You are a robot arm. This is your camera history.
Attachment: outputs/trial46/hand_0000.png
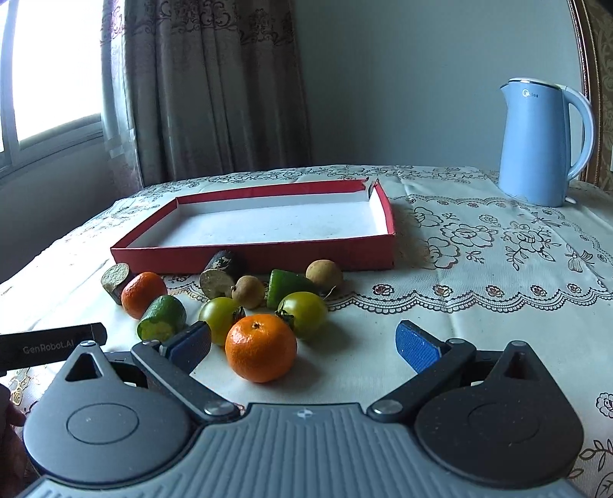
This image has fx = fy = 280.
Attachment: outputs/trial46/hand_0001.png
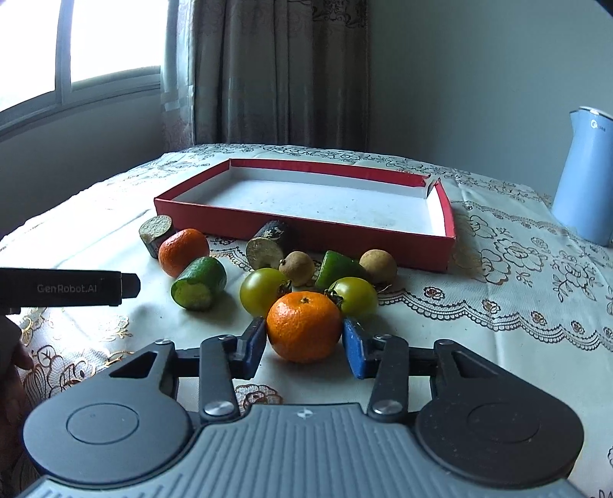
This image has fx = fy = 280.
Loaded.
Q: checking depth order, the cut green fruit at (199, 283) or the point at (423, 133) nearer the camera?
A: the cut green fruit at (199, 283)
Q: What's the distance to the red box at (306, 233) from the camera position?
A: 24.8 cm
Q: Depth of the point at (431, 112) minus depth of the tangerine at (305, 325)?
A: 88.0 cm
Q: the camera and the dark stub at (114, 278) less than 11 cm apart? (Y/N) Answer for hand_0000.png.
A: N
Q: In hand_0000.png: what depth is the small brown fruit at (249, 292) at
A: 22.1 cm
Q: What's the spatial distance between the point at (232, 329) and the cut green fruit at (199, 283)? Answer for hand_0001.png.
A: 3.8 cm
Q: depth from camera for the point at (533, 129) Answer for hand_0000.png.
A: 34.2 cm
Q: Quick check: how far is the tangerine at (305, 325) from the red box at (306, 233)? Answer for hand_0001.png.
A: 13.3 cm
